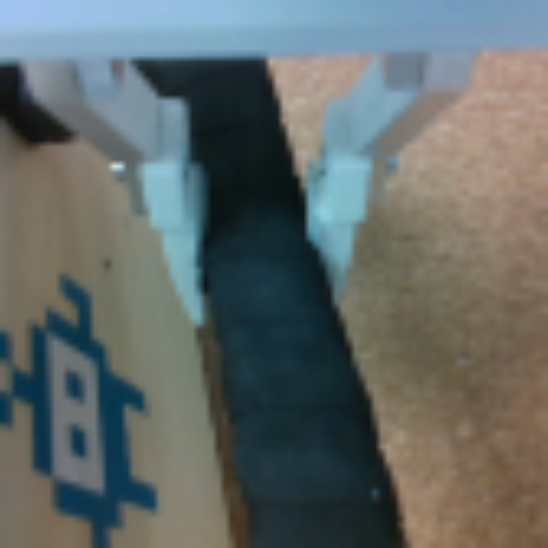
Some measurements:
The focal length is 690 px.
Operator: I'd like the distance from the camera to the surface at x=420, y=283. I need it in centimeters.
Robot: 30.4
Operator: What's the range from the camera to the surface at x=355, y=342 (centimeters)?
Robot: 30.2
Operator: what is distance of the surface at x=388, y=414 to the camera
I need it in centimeters.
Robot: 28.4
